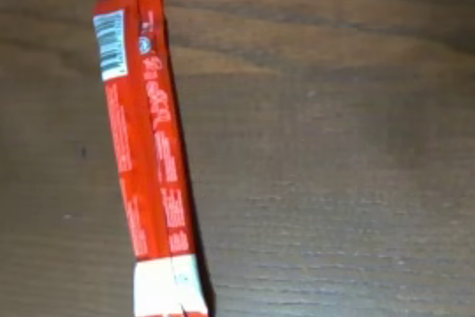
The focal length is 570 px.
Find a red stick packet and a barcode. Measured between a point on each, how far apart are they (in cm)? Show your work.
Red stick packet: pixel (169, 303), depth ~ 25.3 cm
Barcode: pixel (108, 22), depth ~ 26.1 cm
Offset across the image ~ 13.1 cm
Depth offset = 26.1 - 25.3 = 0.8 cm
Straight-line distance = sqrt(offset across the image**2 + depth offset**2) = sqrt(13.1**2 + 0.8**2) = 13.1 cm
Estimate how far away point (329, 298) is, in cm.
24.0
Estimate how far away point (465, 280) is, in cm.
22.6
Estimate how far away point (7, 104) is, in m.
0.279
